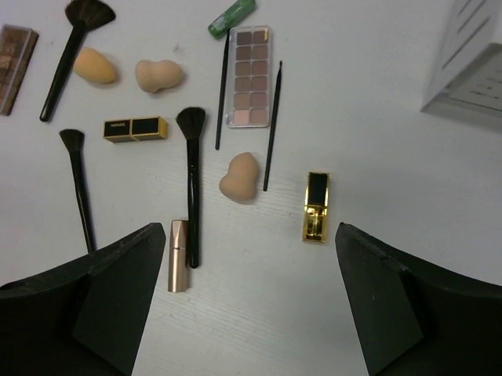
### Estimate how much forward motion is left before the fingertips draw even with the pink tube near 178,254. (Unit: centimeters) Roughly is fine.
roughly 9 centimeters

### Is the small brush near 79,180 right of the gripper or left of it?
left

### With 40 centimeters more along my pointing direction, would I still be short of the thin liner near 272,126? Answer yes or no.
no

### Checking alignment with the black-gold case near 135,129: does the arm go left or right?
left

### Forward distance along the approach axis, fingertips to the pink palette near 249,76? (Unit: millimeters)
roughly 270 millimeters

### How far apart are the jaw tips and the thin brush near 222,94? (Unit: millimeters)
roughly 272 millimeters

